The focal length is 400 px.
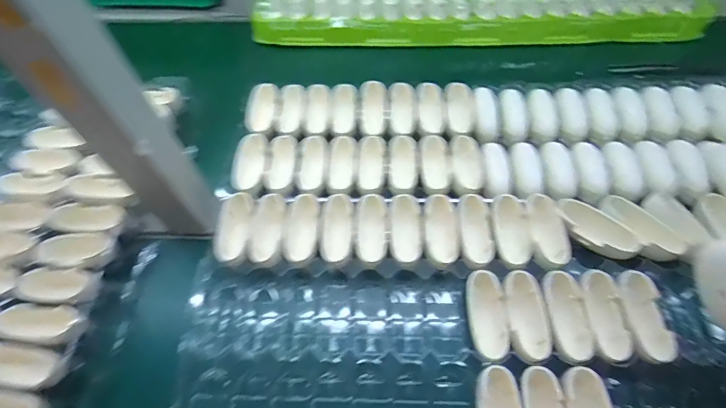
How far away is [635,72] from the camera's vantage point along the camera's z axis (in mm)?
499

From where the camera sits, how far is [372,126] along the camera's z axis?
0.438 meters

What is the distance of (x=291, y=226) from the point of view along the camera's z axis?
14.51 inches

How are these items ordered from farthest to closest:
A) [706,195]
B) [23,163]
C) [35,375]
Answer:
[23,163], [706,195], [35,375]

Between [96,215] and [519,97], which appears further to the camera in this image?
[519,97]

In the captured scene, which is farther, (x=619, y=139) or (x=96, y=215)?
(x=619, y=139)

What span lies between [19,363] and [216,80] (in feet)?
1.727

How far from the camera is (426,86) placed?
460mm

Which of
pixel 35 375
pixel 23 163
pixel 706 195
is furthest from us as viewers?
pixel 23 163

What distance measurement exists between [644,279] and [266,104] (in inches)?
15.78

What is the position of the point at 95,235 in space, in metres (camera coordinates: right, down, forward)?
(-0.248, 0.029, 0.373)

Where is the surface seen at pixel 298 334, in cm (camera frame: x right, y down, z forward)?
(-5.5, 11.0, 34.2)

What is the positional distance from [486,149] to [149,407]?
0.388 meters

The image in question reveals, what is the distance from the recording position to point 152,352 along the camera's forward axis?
1.172 feet

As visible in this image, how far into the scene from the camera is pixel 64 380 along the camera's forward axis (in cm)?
31.3

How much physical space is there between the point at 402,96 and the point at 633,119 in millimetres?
250

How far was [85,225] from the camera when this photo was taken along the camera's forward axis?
0.378 meters

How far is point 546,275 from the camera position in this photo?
337 millimetres

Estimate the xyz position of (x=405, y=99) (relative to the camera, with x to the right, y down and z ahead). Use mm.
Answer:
(47, -116, 449)

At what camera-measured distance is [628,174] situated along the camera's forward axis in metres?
0.390

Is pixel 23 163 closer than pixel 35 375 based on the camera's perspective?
No

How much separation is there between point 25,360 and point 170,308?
0.108m

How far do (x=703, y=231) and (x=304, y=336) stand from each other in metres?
0.355
